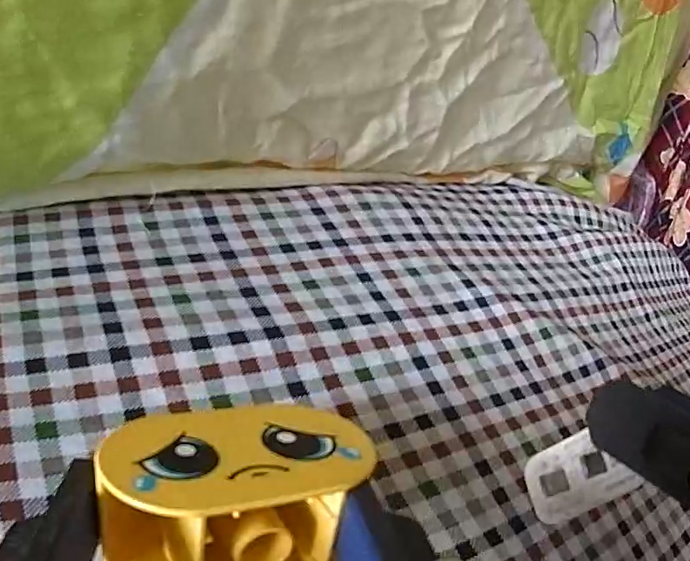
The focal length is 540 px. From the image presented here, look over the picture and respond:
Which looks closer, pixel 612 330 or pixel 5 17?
pixel 5 17

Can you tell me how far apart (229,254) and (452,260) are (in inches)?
4.65

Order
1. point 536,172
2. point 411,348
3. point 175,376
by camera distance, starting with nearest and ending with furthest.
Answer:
point 175,376, point 411,348, point 536,172

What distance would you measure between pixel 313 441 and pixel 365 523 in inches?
1.10

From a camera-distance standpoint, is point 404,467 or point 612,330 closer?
point 404,467

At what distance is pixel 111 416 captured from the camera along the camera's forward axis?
14.5 cm

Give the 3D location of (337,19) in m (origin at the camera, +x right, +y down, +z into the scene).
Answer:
(0.002, -0.112, 0.211)

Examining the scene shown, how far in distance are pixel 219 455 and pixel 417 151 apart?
235 mm

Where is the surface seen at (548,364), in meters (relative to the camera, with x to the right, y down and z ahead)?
(0.099, 0.037, 0.241)

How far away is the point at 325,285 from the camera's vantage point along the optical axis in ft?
0.74

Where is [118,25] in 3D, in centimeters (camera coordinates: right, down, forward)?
(-7.1, -8.9, 15.5)

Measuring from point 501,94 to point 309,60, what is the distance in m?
0.15

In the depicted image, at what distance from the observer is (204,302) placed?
19.5cm

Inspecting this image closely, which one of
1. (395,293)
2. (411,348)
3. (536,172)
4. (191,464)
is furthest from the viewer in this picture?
(536,172)

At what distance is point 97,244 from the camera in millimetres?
200

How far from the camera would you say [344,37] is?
0.22 m

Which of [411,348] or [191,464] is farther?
[411,348]

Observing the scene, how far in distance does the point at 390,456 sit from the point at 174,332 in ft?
0.28

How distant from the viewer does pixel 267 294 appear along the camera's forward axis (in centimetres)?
21.1

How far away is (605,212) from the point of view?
1.324ft

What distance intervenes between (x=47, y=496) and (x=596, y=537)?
0.19 m

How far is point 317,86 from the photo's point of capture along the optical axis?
231mm

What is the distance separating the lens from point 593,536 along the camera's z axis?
0.17m
